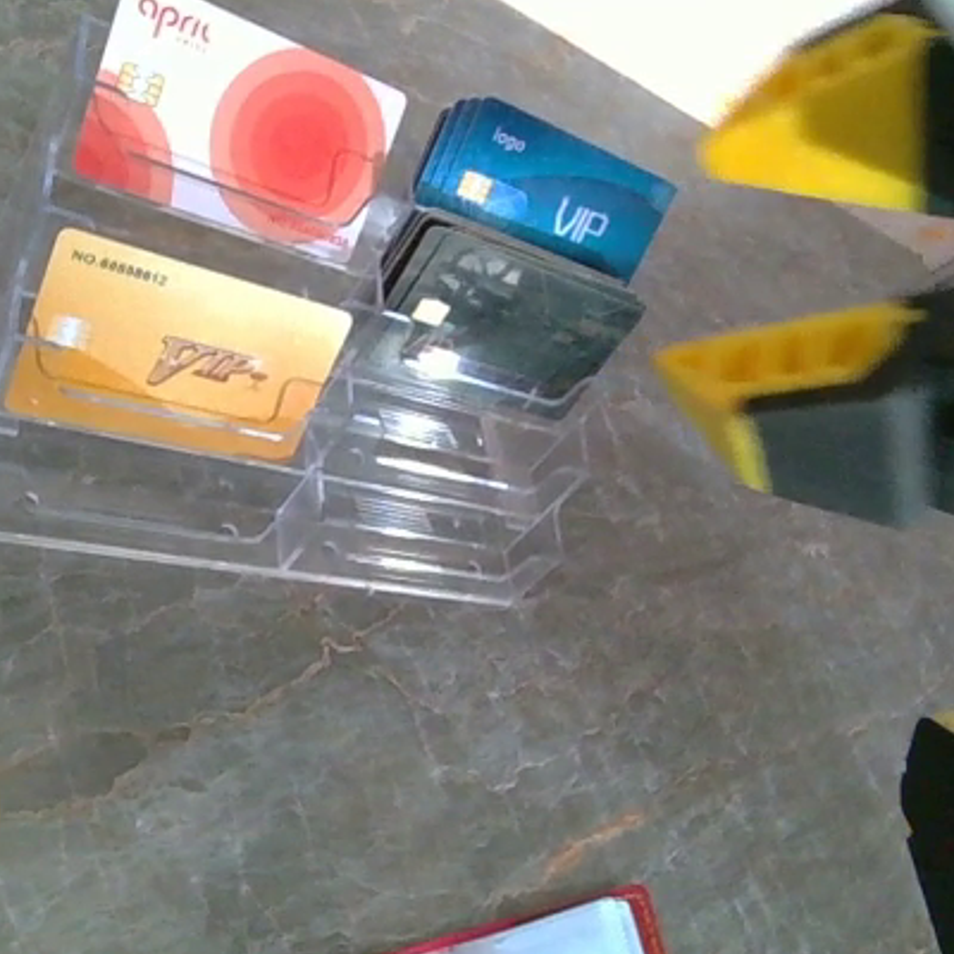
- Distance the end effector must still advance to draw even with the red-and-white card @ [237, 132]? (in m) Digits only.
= 0.201
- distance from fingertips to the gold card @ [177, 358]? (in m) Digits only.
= 0.191
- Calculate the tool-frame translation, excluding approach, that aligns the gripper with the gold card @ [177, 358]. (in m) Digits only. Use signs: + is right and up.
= -0.074, -0.027
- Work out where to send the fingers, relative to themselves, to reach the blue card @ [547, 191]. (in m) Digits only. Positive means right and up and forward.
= +0.034, +0.006, +0.238
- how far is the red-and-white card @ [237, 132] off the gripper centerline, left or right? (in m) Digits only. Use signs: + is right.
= -0.057
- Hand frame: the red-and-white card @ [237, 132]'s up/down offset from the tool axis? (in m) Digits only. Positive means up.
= +0.030
